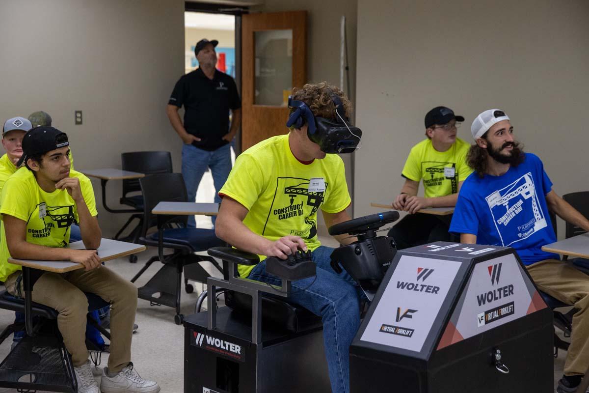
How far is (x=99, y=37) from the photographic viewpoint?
247 inches

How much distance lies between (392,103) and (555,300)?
3.04 m

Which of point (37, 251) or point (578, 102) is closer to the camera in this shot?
point (37, 251)

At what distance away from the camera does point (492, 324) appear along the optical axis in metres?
1.90

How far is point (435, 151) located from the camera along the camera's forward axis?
4.50 metres

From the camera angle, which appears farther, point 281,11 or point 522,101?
point 281,11

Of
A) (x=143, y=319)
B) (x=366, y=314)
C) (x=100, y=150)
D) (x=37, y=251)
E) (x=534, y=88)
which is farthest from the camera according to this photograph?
(x=100, y=150)

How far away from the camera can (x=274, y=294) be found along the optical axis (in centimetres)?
231

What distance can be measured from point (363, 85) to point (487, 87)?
1.13 m

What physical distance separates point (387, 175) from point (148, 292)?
7.98 feet

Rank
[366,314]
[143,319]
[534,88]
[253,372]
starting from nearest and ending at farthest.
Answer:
1. [366,314]
2. [253,372]
3. [143,319]
4. [534,88]

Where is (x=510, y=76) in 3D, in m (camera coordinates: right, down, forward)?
(1.65, -0.91, 5.21)

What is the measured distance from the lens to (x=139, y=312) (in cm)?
446

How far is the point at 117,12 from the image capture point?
6.38 m

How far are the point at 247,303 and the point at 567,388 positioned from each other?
149cm

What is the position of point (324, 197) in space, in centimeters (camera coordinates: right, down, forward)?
(12, 0, 269)

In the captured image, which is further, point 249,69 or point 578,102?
point 249,69

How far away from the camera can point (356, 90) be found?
613 cm

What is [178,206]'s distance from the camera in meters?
4.28

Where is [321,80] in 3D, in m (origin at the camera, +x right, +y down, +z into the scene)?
(0.27, -1.17, 6.88)

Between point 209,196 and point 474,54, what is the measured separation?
175 inches

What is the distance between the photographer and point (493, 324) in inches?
74.9

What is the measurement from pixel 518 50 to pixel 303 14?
2.41 meters
